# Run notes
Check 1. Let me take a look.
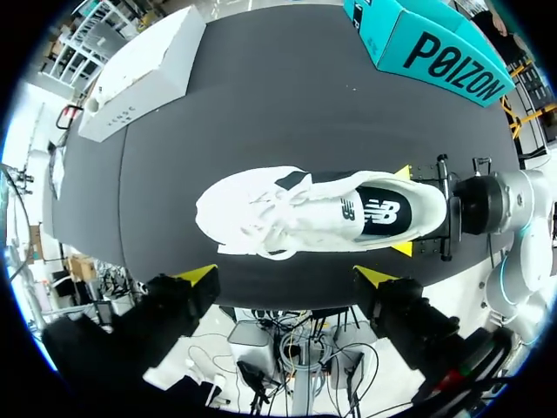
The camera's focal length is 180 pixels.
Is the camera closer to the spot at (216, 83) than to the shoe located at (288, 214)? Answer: Nope
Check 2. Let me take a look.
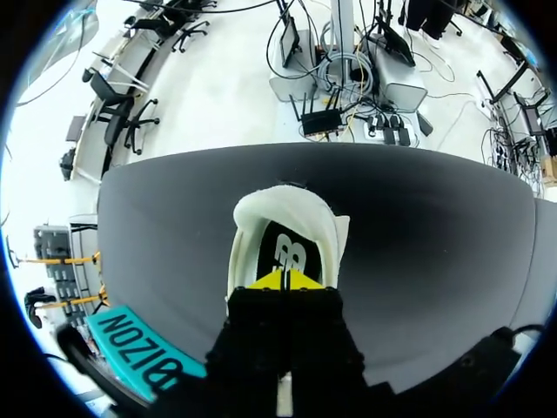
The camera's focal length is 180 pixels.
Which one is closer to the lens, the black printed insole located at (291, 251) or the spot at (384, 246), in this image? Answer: black printed insole located at (291, 251)
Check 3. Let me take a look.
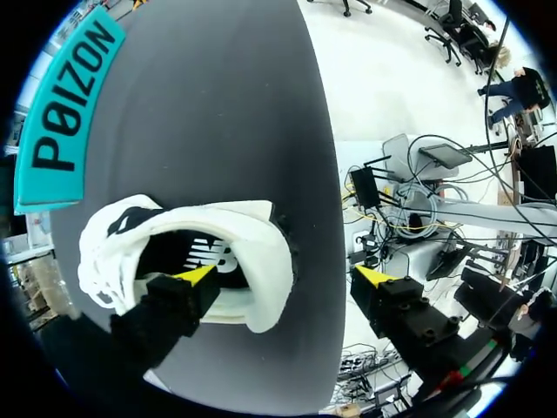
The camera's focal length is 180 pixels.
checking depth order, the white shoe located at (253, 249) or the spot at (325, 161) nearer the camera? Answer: white shoe located at (253, 249)
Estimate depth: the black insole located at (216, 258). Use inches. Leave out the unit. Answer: 5
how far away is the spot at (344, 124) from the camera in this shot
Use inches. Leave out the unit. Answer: 38
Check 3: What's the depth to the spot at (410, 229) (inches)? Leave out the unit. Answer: 31
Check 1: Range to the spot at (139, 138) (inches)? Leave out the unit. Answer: 12
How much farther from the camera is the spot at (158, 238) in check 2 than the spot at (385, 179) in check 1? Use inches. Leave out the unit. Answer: 4
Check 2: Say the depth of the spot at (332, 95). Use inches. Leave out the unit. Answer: 31
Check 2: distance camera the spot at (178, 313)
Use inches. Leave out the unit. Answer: 10
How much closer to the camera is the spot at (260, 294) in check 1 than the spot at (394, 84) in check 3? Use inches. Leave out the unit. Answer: 28
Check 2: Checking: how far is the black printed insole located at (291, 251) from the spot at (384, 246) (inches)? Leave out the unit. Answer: 4
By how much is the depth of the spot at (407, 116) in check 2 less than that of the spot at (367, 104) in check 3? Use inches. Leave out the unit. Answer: 10
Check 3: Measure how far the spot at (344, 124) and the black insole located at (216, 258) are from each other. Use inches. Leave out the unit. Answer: 41
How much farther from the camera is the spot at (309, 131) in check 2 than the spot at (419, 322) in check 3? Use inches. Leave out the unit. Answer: 32
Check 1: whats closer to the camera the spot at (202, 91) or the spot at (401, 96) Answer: spot at (401, 96)
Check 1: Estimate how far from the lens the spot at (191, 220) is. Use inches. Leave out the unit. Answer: 11
